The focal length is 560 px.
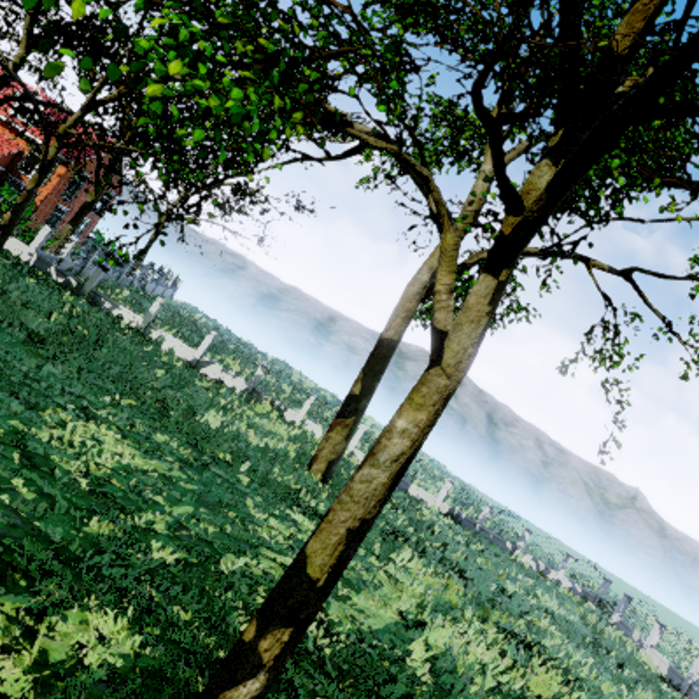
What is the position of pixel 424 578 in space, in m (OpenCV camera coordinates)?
(2.70, 7.92, 19.15)

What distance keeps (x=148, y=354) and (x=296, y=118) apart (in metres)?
21.2

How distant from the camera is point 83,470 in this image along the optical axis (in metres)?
13.2

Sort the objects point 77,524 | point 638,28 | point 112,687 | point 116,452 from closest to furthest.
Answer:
1. point 112,687
2. point 638,28
3. point 77,524
4. point 116,452

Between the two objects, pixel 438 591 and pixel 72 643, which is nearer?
pixel 72 643

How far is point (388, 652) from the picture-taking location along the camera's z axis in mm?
12745

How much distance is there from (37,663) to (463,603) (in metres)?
15.2

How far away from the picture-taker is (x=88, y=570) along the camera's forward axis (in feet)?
31.8

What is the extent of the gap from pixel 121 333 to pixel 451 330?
2328 cm

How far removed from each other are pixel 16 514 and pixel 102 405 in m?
7.74

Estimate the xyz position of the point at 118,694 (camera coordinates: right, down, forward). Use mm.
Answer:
(-2859, 4383, 7574)

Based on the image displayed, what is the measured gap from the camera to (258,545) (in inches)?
573

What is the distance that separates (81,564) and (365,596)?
8.02 metres

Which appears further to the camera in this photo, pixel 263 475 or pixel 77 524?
pixel 263 475

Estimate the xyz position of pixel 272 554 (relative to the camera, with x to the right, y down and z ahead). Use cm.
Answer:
(-183, 518, 1453)

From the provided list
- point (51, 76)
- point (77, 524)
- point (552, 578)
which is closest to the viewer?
point (51, 76)

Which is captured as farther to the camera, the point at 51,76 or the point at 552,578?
the point at 552,578

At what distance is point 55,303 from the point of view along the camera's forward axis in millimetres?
25414

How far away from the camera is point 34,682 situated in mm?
7214

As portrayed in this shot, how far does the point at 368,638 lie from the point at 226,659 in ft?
17.5

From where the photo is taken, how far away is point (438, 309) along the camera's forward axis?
908cm

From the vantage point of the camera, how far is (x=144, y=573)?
1063cm

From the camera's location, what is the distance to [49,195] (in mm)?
44564
